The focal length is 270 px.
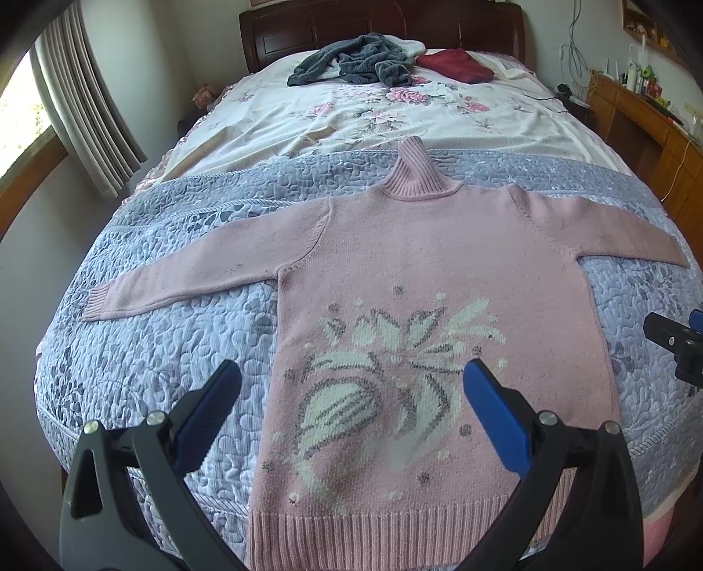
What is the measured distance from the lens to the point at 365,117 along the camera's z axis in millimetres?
688

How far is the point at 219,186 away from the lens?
1.823 feet

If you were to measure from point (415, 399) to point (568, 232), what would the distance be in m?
0.381

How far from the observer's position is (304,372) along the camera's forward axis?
274 mm

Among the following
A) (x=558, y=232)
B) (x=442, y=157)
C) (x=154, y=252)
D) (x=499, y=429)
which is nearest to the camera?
(x=499, y=429)

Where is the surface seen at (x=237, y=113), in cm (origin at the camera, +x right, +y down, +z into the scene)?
(-44.2, -67.0, 80.6)

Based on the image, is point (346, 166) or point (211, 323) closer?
point (211, 323)

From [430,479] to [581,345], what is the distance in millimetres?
243

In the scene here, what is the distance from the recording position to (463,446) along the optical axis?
0.217 m

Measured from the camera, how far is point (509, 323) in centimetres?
28.8

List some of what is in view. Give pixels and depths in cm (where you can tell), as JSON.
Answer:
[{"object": "grey quilt", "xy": [145, 351], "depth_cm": 29.9}, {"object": "dark grey garment", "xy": [351, 62], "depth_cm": 84.8}, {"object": "red cloth", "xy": [456, 66]}, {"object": "headboard", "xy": [382, 26]}, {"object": "floral sheet", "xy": [373, 118], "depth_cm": 67.7}, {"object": "pink sweater", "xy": [434, 272], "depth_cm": 35.4}]

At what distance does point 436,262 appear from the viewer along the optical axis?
0.365m

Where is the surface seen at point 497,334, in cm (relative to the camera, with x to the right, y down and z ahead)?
(17.1, 5.3, 28.3)

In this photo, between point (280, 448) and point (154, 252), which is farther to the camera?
point (154, 252)

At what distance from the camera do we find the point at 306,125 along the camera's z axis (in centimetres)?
66.6

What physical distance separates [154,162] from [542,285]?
1.698 meters

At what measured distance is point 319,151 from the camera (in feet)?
1.848

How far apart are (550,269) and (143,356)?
0.605m
